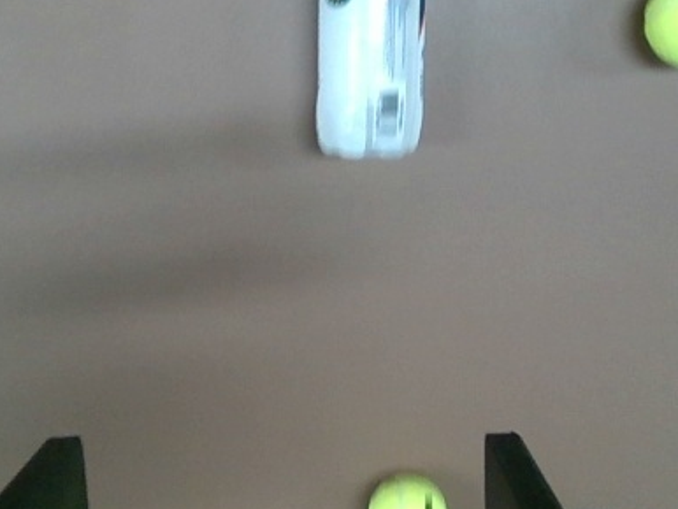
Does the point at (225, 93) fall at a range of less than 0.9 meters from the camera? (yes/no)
Yes

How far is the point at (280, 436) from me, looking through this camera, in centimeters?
I'd say 59.6 centimeters.

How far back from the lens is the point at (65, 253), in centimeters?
That's 54.1 centimeters.

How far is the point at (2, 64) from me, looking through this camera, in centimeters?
The depth is 49.5 centimeters.

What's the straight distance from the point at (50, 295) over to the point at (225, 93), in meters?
I'd say 0.219 meters.

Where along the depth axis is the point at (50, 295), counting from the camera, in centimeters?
I'd say 55.1 centimeters.

